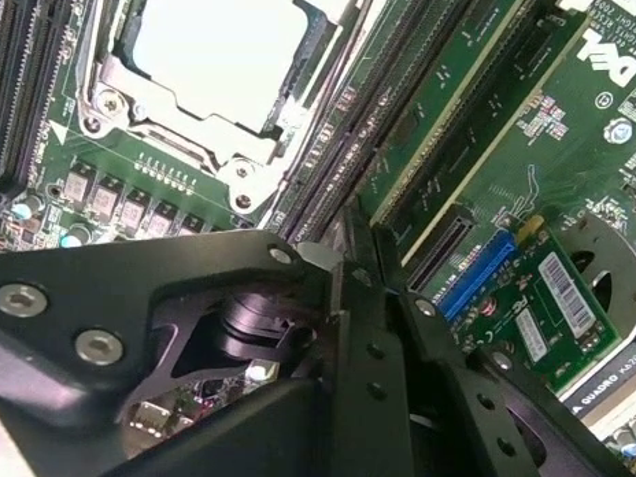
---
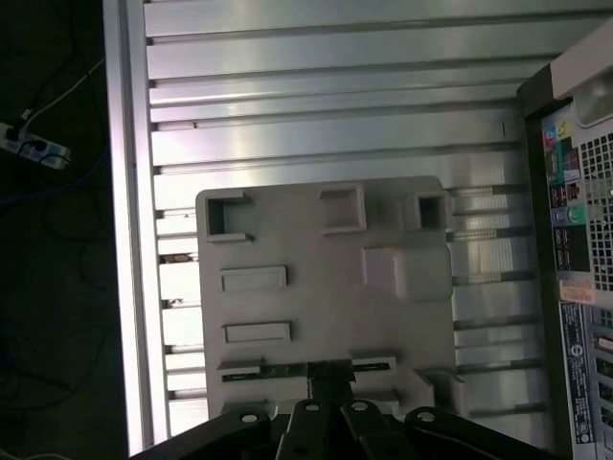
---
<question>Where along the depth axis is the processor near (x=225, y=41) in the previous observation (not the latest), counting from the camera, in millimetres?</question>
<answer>~161 mm</answer>
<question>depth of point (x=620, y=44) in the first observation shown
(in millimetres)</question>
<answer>~160 mm</answer>
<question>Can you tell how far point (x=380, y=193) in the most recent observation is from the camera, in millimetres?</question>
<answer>~334 mm</answer>
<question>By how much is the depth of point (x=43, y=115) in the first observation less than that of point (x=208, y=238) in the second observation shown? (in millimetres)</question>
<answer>105 mm</answer>
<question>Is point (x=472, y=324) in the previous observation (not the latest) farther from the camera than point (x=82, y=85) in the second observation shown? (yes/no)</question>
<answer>no</answer>
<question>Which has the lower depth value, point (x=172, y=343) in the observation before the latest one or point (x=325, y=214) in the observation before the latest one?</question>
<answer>point (x=172, y=343) in the observation before the latest one</answer>
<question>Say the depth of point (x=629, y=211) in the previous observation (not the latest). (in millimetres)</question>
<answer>~186 mm</answer>
